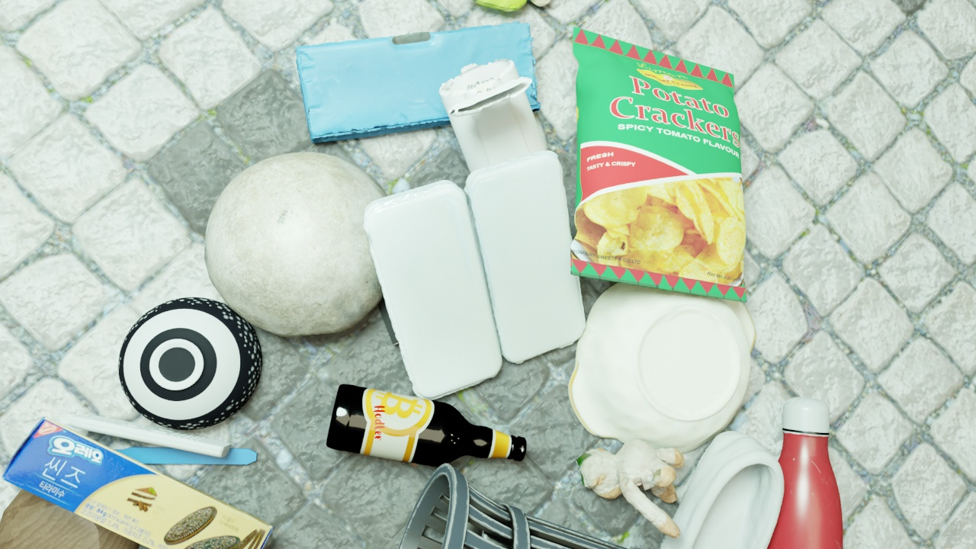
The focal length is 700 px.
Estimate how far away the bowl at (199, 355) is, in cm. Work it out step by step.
Edges: (119, 363), (262, 363)
Physical size ≈ 12.6 cm
Size in pixels = 262 − 119 = 143 px
Distance from the camera = focal length × physical size / size in pixels = 700 × 12.6 / 143 = 61.7 cm
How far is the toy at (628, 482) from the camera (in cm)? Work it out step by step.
Edges: (580, 470), (679, 528)
Physical size ≈ 11.0 cm
Size in pixels = √((679 − 580)² + (528 − 470)²) = 115 px
Distance from the camera = focal length × physical size / size in pixels = 700 × 11.0 / 115 = 67.0 cm
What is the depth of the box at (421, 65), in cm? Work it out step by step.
Edges: (302, 95), (534, 65)
Physical size ≈ 22.7 cm
Size in pixels = √((534 − 302)² + (95 − 65)²) = 234 px
Distance from the camera = focal length × physical size / size in pixels = 700 × 22.7 / 234 = 67.9 cm
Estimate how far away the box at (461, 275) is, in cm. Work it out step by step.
Edges: (381, 291), (571, 233)
Physical size ≈ 18.2 cm
Size in pixels = √((571 − 381)² + (291 − 233)²) = 199 px
Distance from the camera = focal length × physical size / size in pixels = 700 × 18.2 / 199 = 64.0 cm
